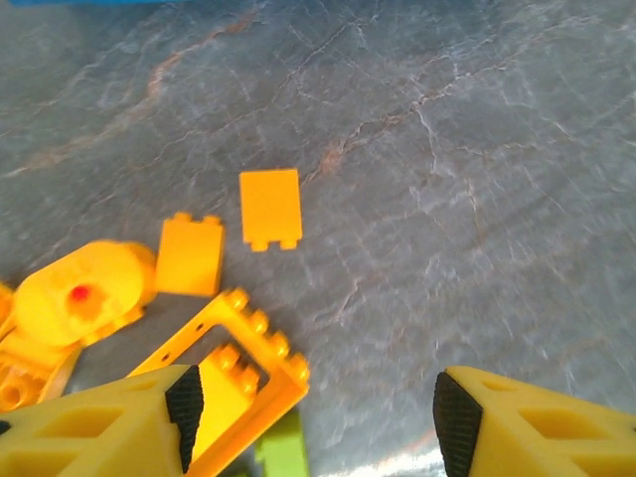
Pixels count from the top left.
### Please tell me whether the flat orange tile seen at x=270, y=207 or the spot at pixel x=133, y=379 is farther from the camera.
flat orange tile seen at x=270, y=207

### From the camera, how far is the spot at pixel x=116, y=248? Answer in inches. Leave out the unit.
7.4

### If I'm looking through this camera, how far away is the spot at pixel x=336, y=262? Answer in inches. Leave out the unit.
8.9

### Give me the direct distance from the spot at pixel x=200, y=111 to the flat orange tile seen at x=270, y=207. Answer in inches. Leave out the unit.
2.9

### Now find how far the spot at pixel x=211, y=220 is from the spot at pixel x=593, y=224. Answer in inches. Leave out the unit.
8.9

